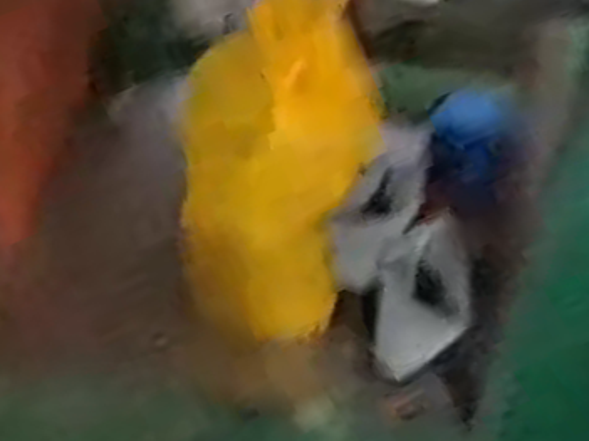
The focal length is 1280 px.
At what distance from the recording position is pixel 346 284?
169.1 centimetres

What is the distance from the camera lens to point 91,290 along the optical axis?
75.67 inches

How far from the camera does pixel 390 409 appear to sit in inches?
69.07

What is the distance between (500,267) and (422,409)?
60.0 cm

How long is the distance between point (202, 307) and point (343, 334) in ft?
0.769

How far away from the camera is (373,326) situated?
5.616 ft

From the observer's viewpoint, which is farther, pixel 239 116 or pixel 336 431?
pixel 336 431

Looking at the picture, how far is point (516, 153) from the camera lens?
2026 mm

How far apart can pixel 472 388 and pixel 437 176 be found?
22.40 inches

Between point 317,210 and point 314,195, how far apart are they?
0.077ft

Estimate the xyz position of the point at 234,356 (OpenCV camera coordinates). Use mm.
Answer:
(-87, 195, 1857)

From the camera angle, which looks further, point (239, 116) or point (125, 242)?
point (125, 242)

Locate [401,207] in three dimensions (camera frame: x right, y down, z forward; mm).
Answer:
(138, -18, 1647)

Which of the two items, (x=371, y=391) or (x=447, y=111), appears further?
(x=447, y=111)

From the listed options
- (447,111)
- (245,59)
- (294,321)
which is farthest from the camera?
(447,111)

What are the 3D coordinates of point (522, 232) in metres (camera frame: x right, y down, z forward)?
(0.399, 0.020, 2.250)

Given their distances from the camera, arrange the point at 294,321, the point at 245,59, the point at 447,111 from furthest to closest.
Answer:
1. the point at 447,111
2. the point at 294,321
3. the point at 245,59

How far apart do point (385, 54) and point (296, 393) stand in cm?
55.2

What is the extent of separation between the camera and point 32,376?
2010 millimetres

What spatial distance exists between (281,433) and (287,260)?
0.298 meters

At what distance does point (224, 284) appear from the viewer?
179.9 centimetres

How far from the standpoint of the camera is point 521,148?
2.006 metres

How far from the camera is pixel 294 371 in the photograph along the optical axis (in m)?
1.801
